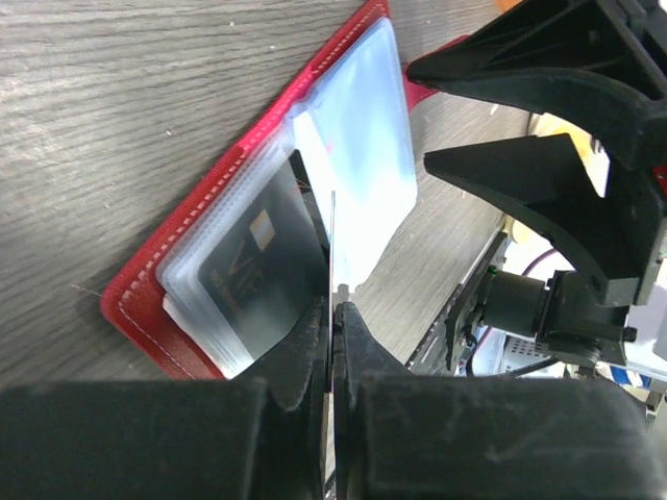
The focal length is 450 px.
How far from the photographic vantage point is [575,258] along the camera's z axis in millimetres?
197

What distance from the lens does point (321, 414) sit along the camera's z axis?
0.078 m

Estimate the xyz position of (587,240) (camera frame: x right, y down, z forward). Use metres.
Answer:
(0.109, -0.004, 0.192)

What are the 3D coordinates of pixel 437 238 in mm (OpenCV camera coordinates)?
(77, -9, 333)

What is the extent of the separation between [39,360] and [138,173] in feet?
0.152

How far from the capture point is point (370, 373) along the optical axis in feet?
0.277

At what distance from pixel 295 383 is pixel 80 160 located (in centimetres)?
6.5

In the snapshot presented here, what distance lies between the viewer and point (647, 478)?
3.0 cm

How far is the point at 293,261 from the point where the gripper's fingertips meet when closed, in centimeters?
2.0

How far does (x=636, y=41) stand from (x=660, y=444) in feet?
3.948

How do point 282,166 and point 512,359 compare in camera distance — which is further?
point 512,359

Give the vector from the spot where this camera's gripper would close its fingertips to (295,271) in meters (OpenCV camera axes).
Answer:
(-0.012, -0.011, 0.007)

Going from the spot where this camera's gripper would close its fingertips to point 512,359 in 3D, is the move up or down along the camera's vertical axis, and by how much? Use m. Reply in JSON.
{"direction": "down", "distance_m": 0.142}

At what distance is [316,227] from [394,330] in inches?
6.12

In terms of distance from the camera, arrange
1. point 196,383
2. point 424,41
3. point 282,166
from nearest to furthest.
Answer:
point 196,383 < point 282,166 < point 424,41

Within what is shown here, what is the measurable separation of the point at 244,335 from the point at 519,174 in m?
0.161

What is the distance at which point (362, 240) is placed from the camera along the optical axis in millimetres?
195

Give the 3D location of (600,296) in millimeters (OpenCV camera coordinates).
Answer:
(113, 20, 187)

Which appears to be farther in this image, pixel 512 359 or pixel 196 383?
pixel 512 359

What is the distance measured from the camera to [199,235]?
0.121 m

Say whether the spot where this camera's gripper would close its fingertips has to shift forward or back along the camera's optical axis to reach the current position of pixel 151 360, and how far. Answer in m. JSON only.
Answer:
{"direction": "back", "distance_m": 0.027}

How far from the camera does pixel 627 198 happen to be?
0.573 ft

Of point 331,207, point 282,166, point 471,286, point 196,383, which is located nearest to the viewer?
point 196,383

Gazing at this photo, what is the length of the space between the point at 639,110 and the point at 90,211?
147 millimetres

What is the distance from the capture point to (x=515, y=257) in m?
0.555

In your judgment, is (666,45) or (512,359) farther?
(512,359)

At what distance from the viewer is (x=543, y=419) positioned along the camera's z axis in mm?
32
